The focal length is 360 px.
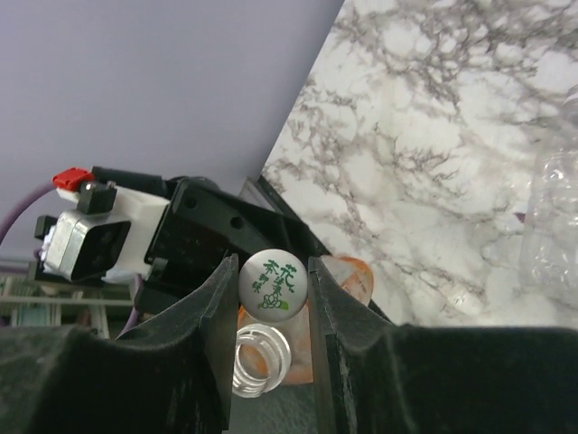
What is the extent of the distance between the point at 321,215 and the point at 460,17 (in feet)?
1.197

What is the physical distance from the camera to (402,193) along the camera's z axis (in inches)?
20.45

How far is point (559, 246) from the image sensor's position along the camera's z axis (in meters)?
0.360

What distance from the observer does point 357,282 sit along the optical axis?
277mm

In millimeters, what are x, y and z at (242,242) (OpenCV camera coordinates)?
(-32, 15, 233)

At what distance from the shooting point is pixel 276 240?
0.246 meters

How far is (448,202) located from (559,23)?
22.9cm

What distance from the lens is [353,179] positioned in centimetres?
59.9

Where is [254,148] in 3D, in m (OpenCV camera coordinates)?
(-0.087, -0.165, 0.824)

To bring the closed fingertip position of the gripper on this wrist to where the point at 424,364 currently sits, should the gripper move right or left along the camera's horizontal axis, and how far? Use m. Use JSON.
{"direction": "right", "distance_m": 0.018}

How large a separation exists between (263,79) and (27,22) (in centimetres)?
40.3

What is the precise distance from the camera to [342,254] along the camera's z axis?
589mm

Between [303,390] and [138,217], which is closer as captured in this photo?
[138,217]

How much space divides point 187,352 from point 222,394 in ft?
0.107

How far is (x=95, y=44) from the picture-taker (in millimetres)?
585

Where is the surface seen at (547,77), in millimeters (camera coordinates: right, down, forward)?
(289, -160, 394)

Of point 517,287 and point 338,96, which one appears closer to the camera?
point 517,287

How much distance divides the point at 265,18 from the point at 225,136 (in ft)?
0.814

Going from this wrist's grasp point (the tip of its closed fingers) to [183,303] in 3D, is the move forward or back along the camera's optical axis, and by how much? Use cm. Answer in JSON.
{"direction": "back", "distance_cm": 5.4}

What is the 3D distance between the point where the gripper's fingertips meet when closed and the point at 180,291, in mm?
131

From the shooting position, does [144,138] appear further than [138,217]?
Yes

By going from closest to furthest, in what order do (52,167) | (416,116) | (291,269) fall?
(291,269) < (416,116) < (52,167)

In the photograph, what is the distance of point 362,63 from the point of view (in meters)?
0.628

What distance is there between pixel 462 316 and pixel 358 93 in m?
0.405

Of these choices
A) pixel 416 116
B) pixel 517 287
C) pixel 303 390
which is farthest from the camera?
pixel 303 390

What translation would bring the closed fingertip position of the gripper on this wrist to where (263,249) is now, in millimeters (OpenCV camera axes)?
(-13, 0, 80)

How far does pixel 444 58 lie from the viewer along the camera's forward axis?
50.0cm
